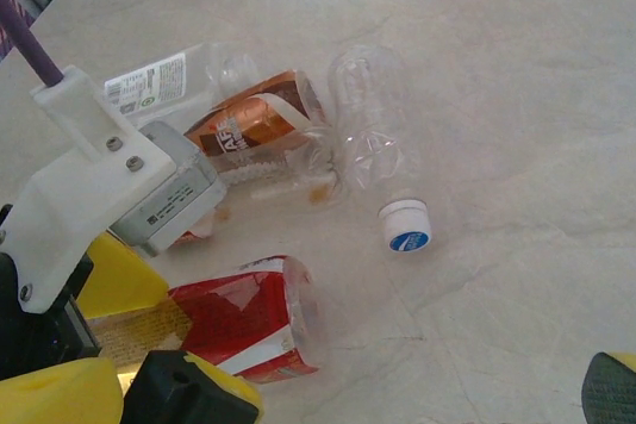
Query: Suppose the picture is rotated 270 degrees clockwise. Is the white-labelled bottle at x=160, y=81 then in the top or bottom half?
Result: Bottom
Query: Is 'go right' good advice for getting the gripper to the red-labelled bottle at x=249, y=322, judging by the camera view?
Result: No
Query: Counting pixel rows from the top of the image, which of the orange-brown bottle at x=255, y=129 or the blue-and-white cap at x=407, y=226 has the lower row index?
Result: The orange-brown bottle
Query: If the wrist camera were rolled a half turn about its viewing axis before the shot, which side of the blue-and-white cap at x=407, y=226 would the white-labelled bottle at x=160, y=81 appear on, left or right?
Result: Right
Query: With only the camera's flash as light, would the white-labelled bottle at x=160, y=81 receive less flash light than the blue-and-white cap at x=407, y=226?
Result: Yes
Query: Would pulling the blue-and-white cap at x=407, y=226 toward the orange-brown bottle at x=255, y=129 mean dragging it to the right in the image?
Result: No
